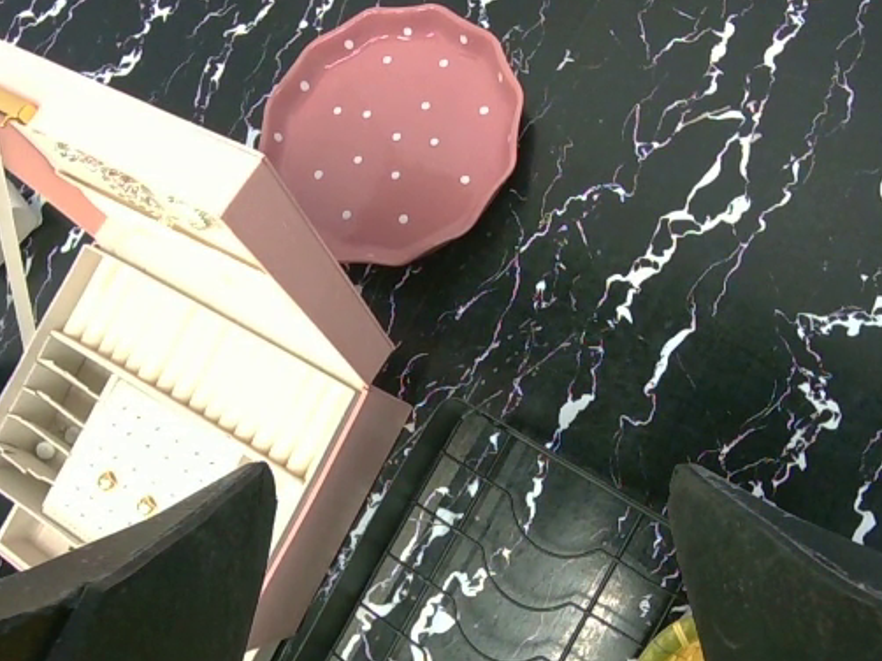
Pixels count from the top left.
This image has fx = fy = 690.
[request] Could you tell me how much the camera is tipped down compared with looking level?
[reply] About 68°
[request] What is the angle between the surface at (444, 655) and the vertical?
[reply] About 90°
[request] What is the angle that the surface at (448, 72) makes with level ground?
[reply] About 1°
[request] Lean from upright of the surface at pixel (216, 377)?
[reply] About 89°
